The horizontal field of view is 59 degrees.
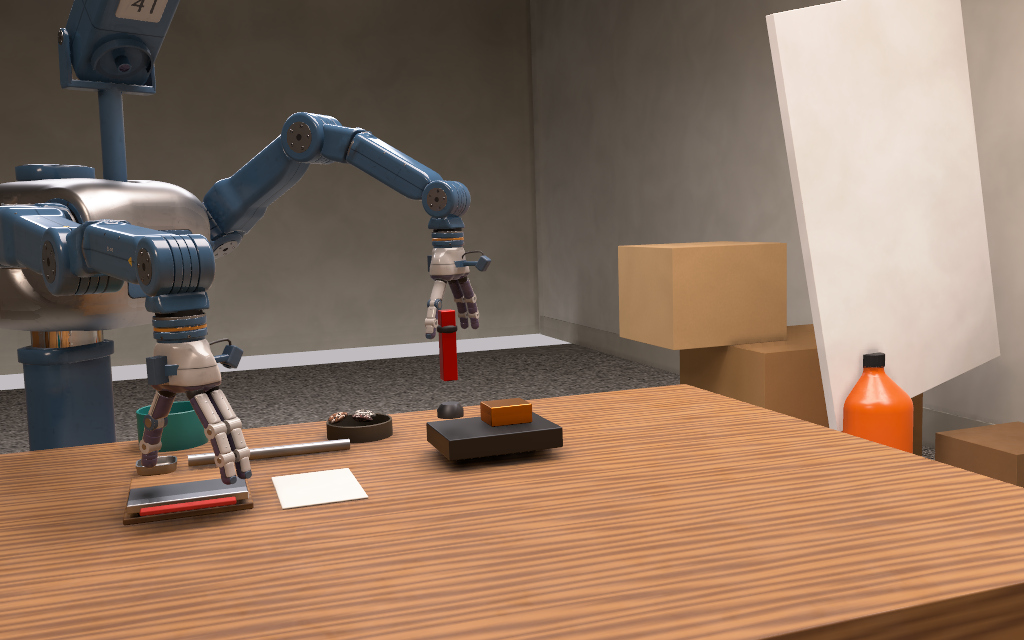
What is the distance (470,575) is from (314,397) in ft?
17.12

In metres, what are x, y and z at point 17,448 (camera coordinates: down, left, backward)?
(0.669, 2.573, -4.755)

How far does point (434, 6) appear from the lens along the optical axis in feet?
26.79

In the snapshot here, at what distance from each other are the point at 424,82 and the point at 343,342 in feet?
8.01

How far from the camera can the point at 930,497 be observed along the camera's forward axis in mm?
1020

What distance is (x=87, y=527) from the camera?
39.77 inches

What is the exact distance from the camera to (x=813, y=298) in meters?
2.93

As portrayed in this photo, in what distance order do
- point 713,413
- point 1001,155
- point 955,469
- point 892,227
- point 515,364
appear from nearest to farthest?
point 955,469, point 713,413, point 892,227, point 1001,155, point 515,364

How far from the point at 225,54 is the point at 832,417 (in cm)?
628.1

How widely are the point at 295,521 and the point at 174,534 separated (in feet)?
0.41

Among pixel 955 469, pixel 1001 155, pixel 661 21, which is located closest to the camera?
pixel 955 469

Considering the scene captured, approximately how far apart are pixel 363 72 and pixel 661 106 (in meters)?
2.97

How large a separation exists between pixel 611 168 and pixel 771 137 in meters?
2.06

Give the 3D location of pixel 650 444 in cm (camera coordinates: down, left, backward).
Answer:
(17.6, -19.6, -129.5)

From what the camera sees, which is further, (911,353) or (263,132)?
(263,132)

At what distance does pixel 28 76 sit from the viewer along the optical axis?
7.14 meters

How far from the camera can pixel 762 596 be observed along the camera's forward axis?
77.2 centimetres

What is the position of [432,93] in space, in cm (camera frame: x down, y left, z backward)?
(-204.0, 71.6, -823.1)

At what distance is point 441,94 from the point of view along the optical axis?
8.26 meters

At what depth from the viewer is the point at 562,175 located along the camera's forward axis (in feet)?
26.29

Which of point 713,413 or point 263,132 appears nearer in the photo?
point 713,413

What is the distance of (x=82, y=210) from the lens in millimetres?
1566

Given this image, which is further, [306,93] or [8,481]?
[306,93]
